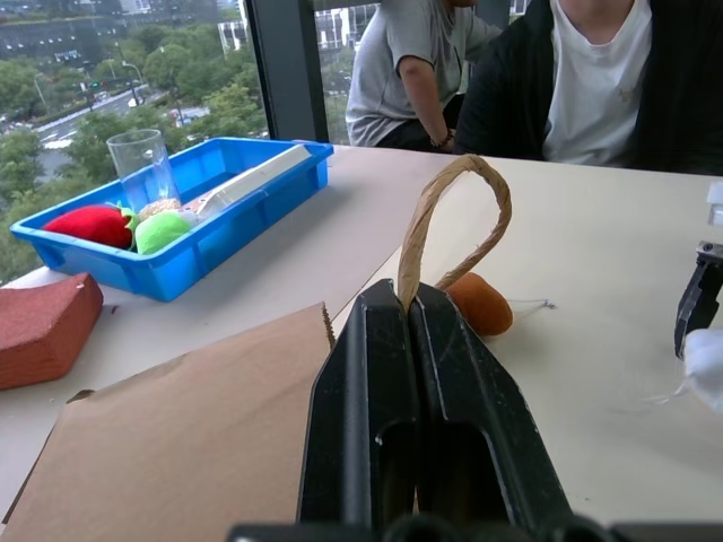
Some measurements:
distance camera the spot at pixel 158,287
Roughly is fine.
17 in or so.

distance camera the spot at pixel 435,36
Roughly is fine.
43 in or so.

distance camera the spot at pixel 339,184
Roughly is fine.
27 in or so.

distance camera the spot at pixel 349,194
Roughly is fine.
26 in or so.

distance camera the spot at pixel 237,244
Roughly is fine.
21 in or so.

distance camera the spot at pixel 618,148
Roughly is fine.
33 in or so.

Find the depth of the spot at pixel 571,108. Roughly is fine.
Roughly 33 in from the viewpoint.

